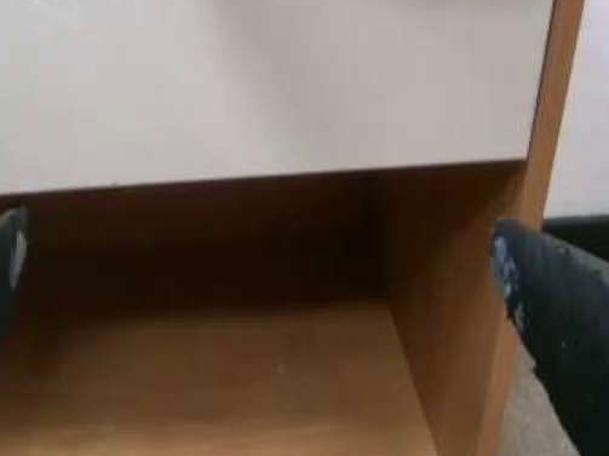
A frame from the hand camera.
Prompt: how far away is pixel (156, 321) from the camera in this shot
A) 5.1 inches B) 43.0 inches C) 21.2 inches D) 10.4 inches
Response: C

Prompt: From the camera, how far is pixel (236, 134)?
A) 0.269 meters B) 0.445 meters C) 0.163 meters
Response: A

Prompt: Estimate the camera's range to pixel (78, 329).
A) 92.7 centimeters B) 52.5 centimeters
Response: B

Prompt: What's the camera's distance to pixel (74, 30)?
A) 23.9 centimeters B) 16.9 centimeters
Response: A

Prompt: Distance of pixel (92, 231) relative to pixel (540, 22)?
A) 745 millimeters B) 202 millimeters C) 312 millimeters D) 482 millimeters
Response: D

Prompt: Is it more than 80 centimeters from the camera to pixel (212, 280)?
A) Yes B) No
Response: B

